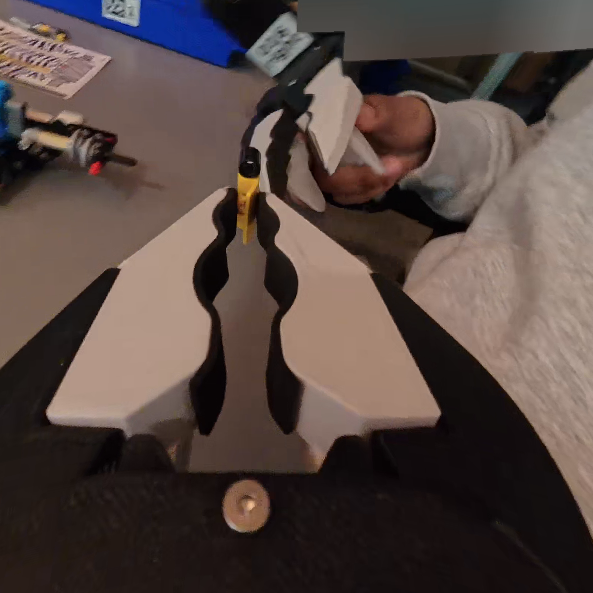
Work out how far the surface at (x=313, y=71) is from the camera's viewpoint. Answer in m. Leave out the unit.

0.238

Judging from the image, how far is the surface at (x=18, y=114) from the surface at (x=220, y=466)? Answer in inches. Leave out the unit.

8.2

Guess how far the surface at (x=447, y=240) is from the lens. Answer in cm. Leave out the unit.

28.3

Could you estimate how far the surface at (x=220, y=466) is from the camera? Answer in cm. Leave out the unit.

18.1

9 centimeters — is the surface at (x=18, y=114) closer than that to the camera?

No.

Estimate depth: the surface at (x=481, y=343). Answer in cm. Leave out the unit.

20.7

